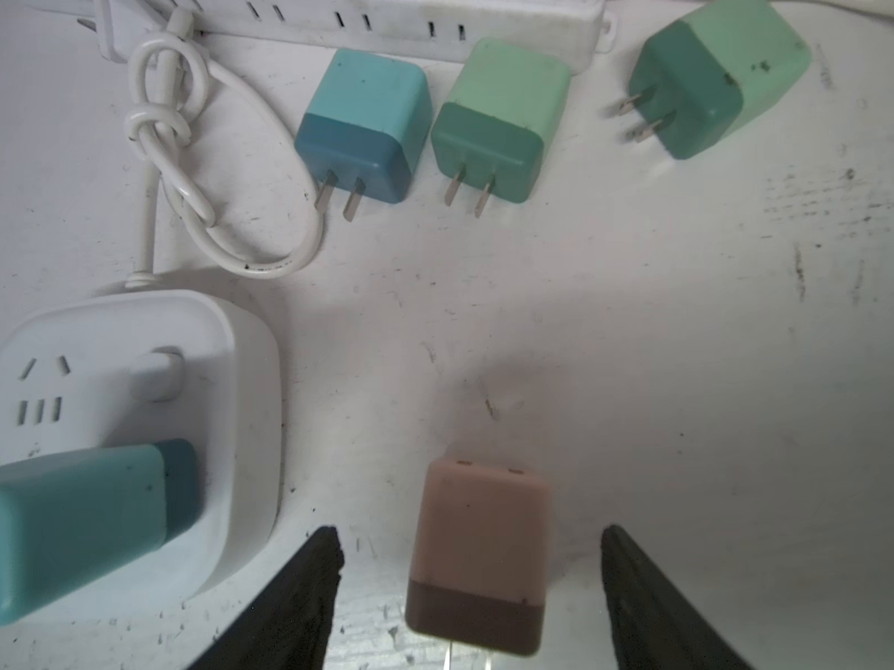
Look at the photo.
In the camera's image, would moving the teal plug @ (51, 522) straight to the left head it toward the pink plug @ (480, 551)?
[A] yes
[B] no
B
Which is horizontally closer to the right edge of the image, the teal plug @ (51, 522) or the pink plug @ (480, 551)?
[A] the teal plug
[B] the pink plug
B
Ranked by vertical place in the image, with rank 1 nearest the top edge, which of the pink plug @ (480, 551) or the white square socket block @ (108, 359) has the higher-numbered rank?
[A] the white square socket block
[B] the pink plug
B
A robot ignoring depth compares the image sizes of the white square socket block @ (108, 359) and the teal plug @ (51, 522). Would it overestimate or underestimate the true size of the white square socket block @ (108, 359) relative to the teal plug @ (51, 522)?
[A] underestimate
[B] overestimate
A
